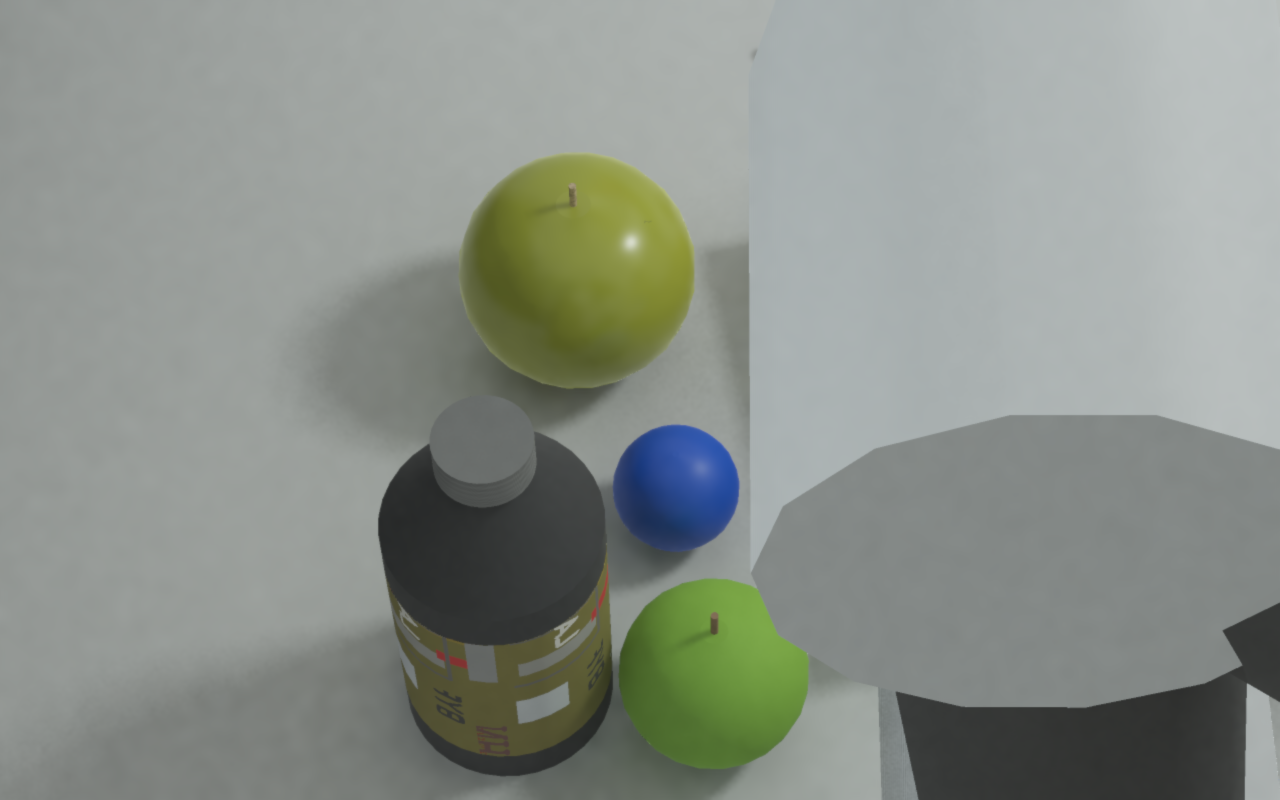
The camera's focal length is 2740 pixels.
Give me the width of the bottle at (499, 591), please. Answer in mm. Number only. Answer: 66
